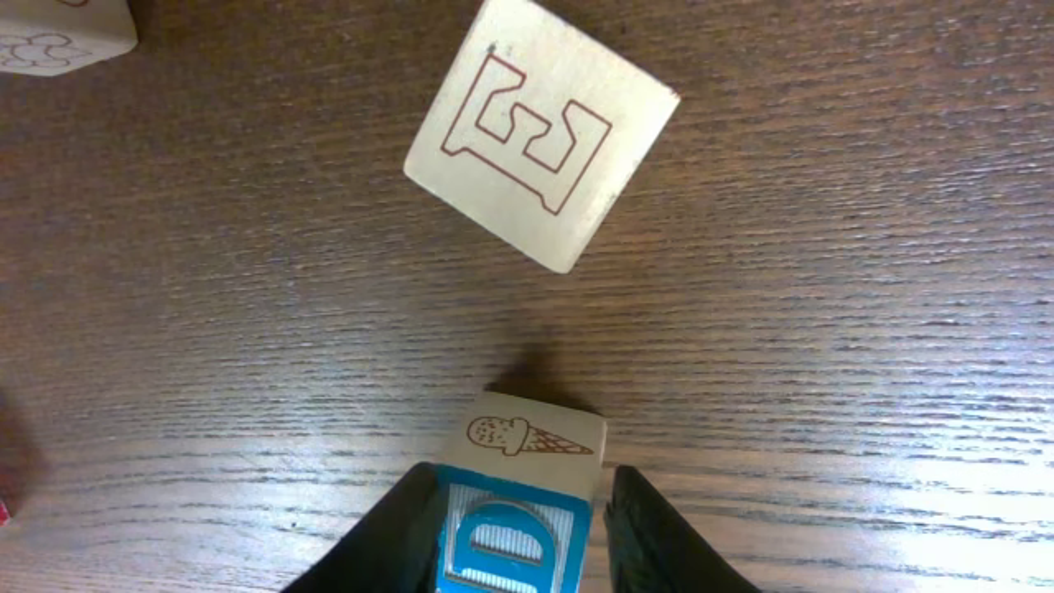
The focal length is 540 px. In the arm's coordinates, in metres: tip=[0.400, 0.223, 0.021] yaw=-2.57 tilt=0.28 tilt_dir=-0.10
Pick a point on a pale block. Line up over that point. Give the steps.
Pale block: at (547, 117)
Where the gripper would land: (521, 491)
Offset right in the picture ≈ 0.004 m
Offset up in the picture ≈ 0.063 m
Picture right, in the arm's axes = (cos(yaw), sin(yaw)) = (cos(-2.57), sin(-2.57)) = (-0.841, -0.541)
Picture up, in the arm's axes = (-sin(yaw), cos(yaw)) = (0.541, -0.841)
Move = offset right × picture right + offset up × picture up = 0.004 × (-0.841, -0.541) + 0.063 × (0.541, -0.841) = (0.031, -0.055) m
Target = tip + move = (0.400, 0.223) + (0.031, -0.055) = (0.431, 0.168) m
Length of the move = √(0.031² + (-0.055)²) = 0.063 m
Lined up to begin with (within 0.02 m)? 0.063 ≥ 0.02, so no
